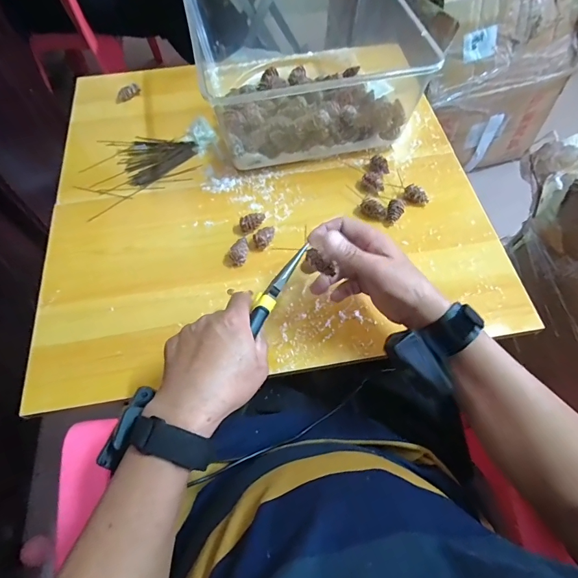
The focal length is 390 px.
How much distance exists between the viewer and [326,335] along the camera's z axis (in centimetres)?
45.4

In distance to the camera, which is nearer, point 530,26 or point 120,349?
point 120,349

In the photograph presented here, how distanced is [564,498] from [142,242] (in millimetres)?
528

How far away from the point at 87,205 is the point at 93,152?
109 millimetres

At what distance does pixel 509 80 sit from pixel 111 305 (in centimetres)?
103.8

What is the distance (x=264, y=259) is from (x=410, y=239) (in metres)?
0.198

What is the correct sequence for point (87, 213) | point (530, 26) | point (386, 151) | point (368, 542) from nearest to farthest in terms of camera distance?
point (368, 542)
point (87, 213)
point (386, 151)
point (530, 26)

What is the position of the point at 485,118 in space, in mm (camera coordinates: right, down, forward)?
(511, -444, 997)

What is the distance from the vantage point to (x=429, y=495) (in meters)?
0.338

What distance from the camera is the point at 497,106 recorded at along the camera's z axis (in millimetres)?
974

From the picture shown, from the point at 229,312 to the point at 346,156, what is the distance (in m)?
0.356

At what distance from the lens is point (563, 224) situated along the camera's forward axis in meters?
0.580

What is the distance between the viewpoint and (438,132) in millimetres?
611

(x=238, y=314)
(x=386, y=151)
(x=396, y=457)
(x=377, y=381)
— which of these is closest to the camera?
(x=238, y=314)

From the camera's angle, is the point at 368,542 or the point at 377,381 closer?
the point at 368,542

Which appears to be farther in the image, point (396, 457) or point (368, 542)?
point (396, 457)

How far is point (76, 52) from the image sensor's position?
1.279 meters

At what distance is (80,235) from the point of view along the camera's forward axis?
51.8 cm

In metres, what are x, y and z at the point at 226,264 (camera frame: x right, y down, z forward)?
(-0.082, -0.032, 0.501)

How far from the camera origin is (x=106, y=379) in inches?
16.70

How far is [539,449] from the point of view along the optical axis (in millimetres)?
340

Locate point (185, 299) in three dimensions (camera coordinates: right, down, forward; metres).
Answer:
(-0.129, 0.013, 0.480)

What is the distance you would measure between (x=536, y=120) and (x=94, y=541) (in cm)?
133.6
